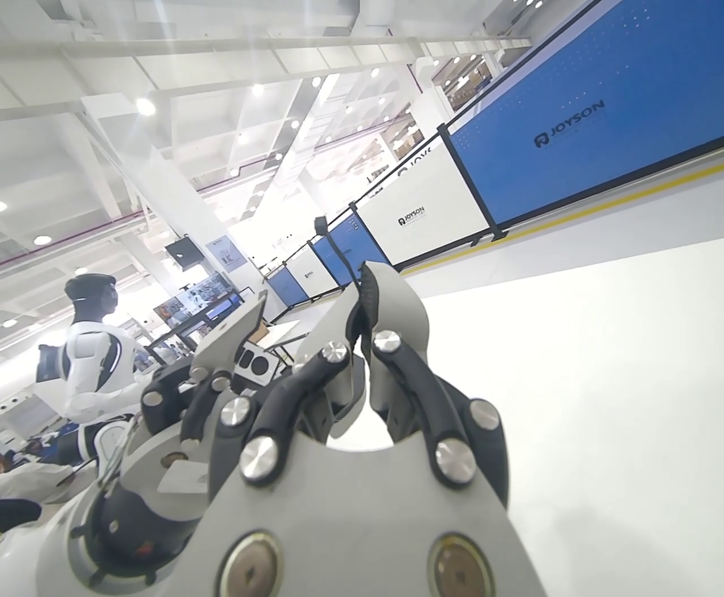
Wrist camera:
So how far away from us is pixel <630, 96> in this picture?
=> Estimated at 1529 millimeters.
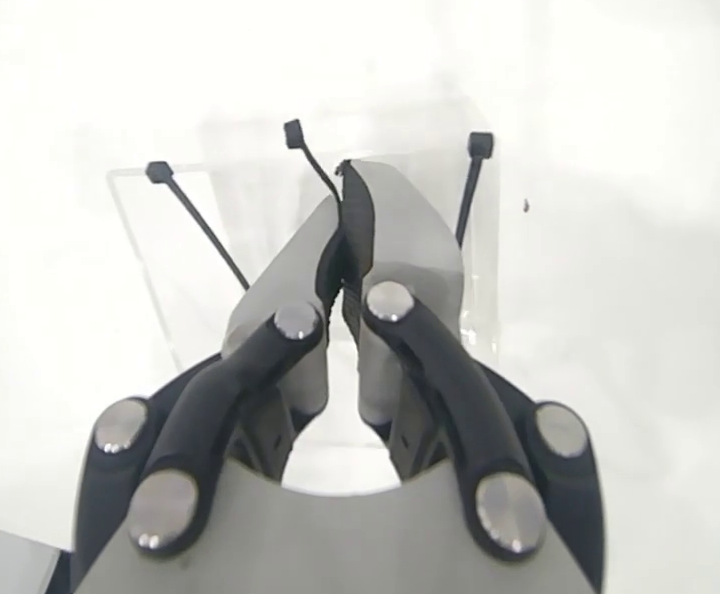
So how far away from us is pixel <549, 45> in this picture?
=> Estimated at 103 millimeters.
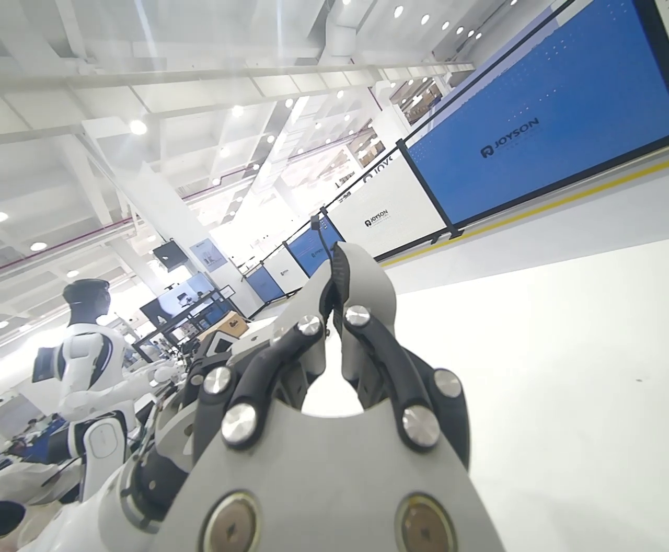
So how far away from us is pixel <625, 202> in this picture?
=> Estimated at 1393 millimeters.
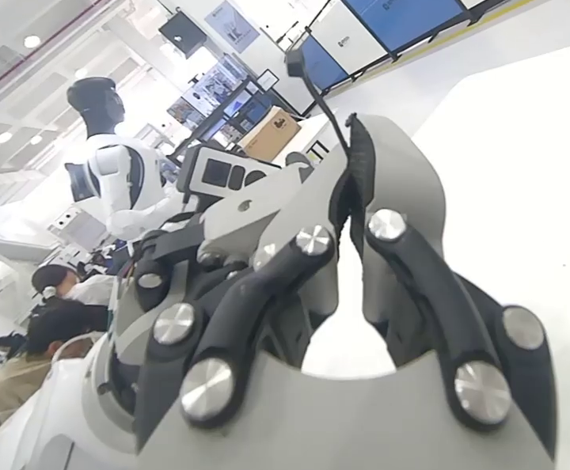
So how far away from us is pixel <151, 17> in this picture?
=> Estimated at 4639 millimeters.
